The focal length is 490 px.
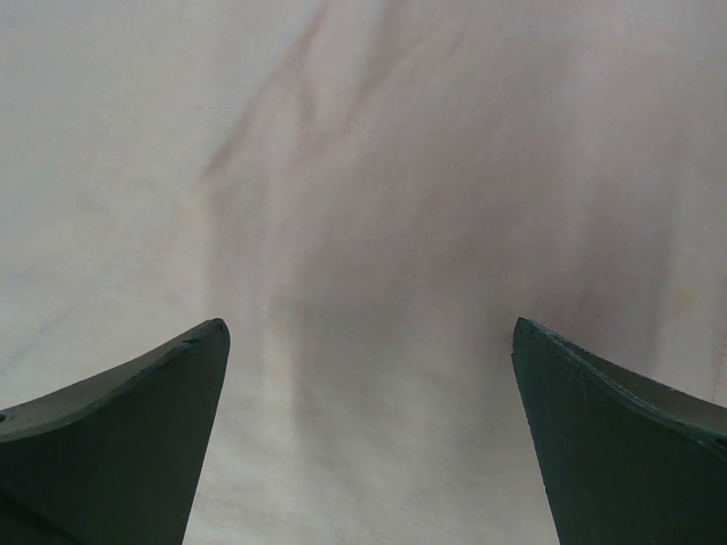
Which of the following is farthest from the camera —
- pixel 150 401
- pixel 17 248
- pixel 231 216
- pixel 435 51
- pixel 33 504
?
pixel 17 248

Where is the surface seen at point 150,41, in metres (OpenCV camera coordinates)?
(-0.076, -0.083, 0.177)

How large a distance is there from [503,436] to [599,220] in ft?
0.24

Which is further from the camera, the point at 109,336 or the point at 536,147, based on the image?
the point at 109,336

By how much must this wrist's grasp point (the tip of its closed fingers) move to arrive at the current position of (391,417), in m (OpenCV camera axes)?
(0.007, 0.031, 0.014)

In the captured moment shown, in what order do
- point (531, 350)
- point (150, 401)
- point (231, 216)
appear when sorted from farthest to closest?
point (231, 216), point (531, 350), point (150, 401)

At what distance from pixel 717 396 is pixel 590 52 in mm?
107

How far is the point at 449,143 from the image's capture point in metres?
0.15

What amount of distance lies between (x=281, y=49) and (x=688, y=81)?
12.5 centimetres

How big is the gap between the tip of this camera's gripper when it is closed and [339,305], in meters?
0.02

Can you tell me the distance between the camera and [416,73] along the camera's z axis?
155 millimetres

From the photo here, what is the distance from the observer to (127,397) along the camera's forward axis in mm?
90

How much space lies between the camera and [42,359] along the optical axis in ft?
0.65

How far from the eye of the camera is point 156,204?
181 millimetres

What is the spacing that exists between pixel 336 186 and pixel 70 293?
11.5cm

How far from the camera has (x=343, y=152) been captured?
0.16 meters

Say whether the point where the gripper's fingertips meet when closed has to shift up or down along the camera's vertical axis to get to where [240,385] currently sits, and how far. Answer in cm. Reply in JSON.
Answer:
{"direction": "down", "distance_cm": 2.3}

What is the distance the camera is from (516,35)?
147 mm

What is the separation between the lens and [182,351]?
115mm

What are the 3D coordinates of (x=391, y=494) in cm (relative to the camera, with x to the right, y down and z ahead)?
(1.0, 7.5, 16.5)

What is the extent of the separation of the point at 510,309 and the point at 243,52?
0.407 ft

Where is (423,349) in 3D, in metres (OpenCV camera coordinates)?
(0.020, 0.025, 0.160)

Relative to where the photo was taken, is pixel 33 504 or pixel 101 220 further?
pixel 101 220

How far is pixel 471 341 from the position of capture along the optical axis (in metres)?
0.16

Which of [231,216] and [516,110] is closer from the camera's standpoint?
[516,110]

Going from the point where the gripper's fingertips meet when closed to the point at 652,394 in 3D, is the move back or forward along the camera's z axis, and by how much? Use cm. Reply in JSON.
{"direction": "back", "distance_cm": 6.3}

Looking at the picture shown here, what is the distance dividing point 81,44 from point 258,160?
85 millimetres
